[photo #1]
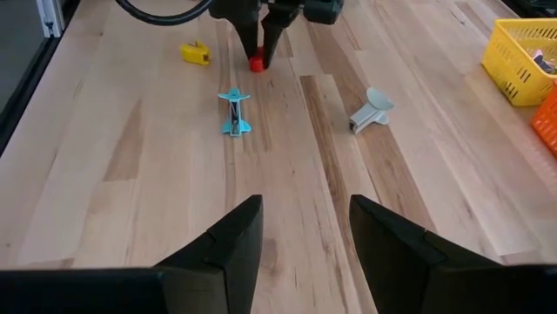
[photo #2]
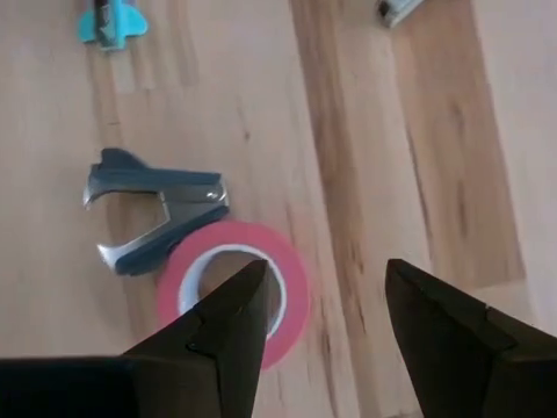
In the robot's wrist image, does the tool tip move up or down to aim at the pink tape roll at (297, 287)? down
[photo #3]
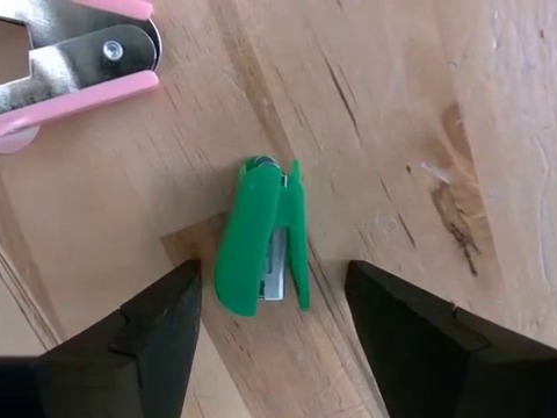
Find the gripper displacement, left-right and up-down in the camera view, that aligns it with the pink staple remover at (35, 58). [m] left: 0.055 m, up: 0.058 m
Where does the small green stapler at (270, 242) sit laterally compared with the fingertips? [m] left: 0.005 m
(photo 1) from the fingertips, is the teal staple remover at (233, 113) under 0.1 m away nope
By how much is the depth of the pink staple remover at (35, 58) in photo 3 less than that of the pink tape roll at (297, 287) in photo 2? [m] 0.071 m
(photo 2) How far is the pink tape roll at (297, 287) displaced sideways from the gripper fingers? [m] left: 0.011 m
